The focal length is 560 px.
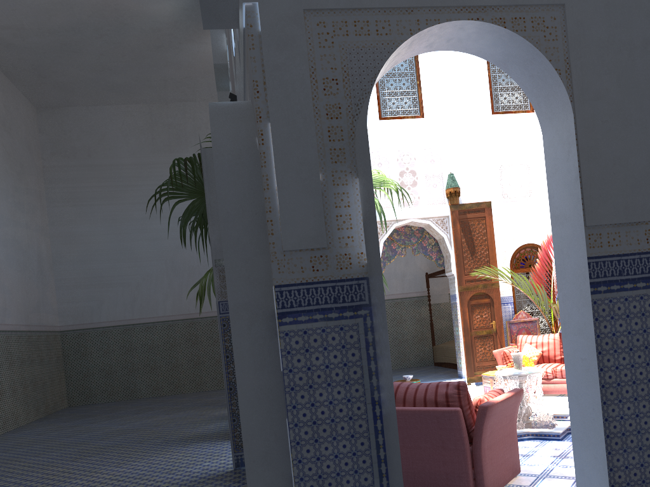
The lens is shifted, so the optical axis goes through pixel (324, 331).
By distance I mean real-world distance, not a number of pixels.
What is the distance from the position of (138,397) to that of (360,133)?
8.96 m

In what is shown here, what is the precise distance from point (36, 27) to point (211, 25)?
21.2 feet

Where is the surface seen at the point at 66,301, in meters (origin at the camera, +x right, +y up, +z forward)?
(-4.48, 0.52, 9.65)

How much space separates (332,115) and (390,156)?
20.1 feet

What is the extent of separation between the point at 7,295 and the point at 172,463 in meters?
4.78

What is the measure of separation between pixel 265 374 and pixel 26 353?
753 cm

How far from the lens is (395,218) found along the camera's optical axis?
7.61 metres

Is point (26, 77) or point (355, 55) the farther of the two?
point (26, 77)

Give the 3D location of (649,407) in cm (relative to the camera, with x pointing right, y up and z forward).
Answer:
(113, -27, 193)

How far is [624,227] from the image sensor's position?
6.31 feet

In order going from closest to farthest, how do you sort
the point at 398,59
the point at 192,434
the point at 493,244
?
the point at 398,59 → the point at 192,434 → the point at 493,244

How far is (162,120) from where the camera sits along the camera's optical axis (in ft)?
32.4

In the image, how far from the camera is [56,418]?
8.10 metres

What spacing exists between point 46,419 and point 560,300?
26.5ft

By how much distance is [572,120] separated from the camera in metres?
1.71

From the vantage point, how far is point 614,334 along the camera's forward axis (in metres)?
1.92

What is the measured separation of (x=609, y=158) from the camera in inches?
75.2

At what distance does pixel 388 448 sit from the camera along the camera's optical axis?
5.80ft

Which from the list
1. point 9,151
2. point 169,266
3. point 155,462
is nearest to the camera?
point 155,462

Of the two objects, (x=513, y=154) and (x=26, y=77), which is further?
(x=26, y=77)

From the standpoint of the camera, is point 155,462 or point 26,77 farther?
point 26,77

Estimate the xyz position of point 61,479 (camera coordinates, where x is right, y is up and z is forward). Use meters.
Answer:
(-2.00, -1.13, 4.22)

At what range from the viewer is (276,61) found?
1.75 metres
